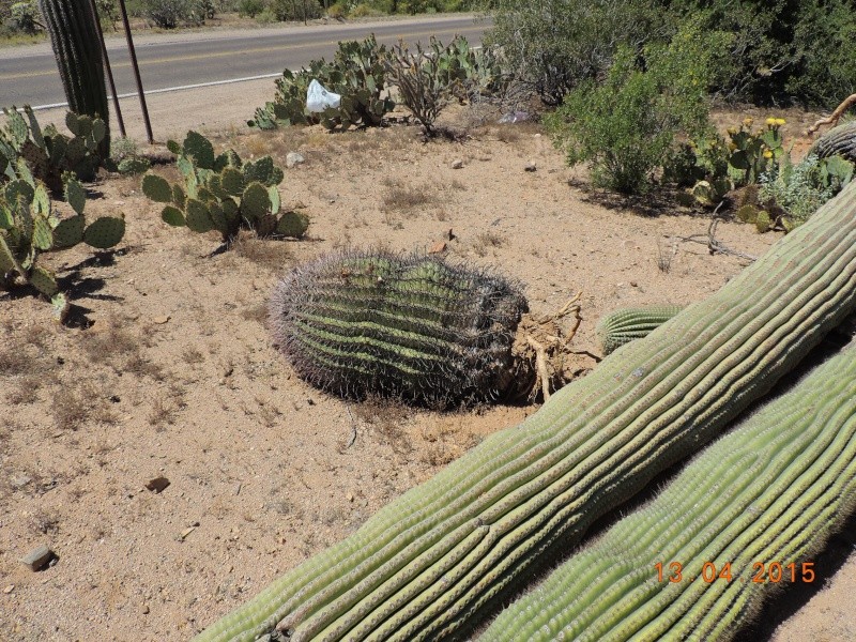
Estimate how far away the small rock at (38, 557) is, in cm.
319.5
